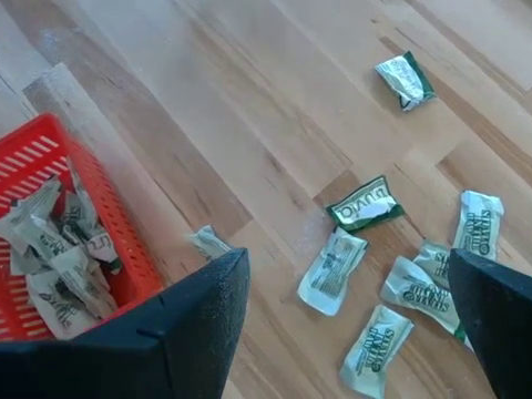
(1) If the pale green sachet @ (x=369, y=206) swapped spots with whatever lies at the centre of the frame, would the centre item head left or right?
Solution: Right.
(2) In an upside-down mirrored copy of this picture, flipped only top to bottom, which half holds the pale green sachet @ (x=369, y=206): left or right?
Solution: Right.
